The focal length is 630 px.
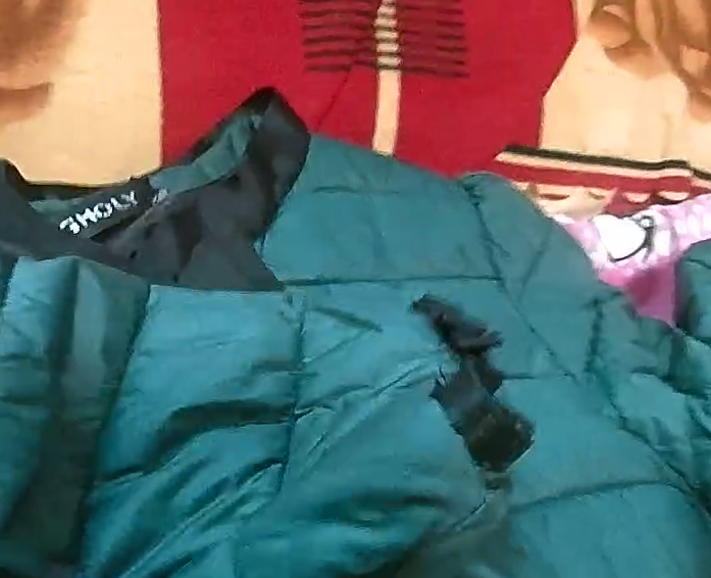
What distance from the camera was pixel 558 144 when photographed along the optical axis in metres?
0.392

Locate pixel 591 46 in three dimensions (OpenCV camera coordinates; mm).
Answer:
(167, -174, 396)

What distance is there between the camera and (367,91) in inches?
13.28

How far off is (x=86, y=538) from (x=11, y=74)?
25.1 centimetres

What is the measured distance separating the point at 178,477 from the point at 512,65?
344mm

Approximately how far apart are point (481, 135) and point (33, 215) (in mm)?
256

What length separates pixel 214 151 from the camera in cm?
28.0

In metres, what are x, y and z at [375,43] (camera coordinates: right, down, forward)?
(0.016, -0.138, 0.335)

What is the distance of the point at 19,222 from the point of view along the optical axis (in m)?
0.217

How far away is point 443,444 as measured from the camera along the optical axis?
9.6cm

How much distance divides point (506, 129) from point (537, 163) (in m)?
0.031

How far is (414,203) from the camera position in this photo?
29.2cm

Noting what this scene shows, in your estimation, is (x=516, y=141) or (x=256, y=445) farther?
(x=516, y=141)

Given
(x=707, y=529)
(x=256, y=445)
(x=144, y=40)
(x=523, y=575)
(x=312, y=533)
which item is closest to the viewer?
(x=312, y=533)

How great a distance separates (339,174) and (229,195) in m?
0.056

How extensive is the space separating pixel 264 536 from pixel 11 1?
0.289 m

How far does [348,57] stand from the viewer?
12.93 inches

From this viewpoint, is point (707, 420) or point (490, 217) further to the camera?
point (490, 217)

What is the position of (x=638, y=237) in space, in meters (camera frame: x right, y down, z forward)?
(0.186, -0.042, 0.387)

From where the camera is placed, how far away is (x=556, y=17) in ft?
1.241

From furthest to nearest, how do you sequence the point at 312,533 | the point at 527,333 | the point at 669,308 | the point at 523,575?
the point at 669,308
the point at 527,333
the point at 523,575
the point at 312,533

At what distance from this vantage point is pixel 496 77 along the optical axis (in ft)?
1.206

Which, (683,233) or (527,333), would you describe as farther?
(683,233)
